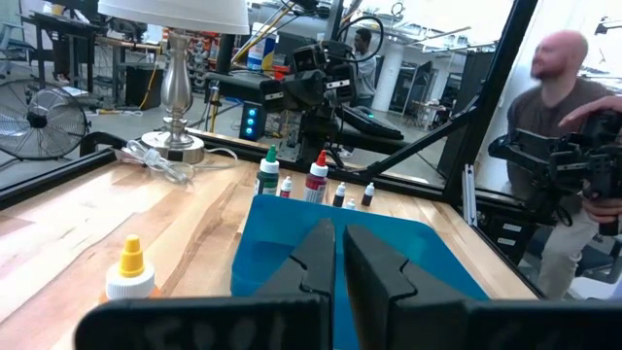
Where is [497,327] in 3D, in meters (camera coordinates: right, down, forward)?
(0.021, 0.017, 0.036)

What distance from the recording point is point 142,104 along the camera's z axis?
12.370 feet

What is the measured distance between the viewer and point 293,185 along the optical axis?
700 mm

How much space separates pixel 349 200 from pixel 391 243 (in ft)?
0.777

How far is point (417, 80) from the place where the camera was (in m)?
4.101

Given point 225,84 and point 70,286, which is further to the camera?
point 225,84

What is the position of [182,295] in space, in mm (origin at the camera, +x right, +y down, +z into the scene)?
(-141, 125, 336)

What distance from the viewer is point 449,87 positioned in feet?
13.287

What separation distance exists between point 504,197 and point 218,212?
0.748 meters

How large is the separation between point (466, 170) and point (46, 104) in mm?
2894

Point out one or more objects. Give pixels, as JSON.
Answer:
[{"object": "table", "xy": [437, 238]}]

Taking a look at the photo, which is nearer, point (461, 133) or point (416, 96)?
point (461, 133)

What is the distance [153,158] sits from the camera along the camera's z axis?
1.929ft

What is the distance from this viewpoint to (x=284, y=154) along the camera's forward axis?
2.734ft

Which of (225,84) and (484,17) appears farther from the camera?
(484,17)

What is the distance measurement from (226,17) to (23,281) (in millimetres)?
529

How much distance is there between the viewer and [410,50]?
4.098 metres

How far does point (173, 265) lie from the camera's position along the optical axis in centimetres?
37.8
